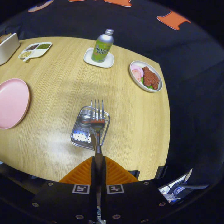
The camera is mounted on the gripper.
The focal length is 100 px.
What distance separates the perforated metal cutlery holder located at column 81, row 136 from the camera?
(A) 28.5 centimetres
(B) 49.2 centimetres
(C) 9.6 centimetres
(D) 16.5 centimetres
A
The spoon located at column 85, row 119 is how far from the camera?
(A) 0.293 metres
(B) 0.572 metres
A
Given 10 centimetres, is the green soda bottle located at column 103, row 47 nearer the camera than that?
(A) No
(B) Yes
A
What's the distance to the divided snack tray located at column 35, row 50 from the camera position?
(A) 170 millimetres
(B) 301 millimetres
B
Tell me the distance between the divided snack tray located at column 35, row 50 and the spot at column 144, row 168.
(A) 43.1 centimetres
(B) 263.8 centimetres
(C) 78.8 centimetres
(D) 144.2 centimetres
C
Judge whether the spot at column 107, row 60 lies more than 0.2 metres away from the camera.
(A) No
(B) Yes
B
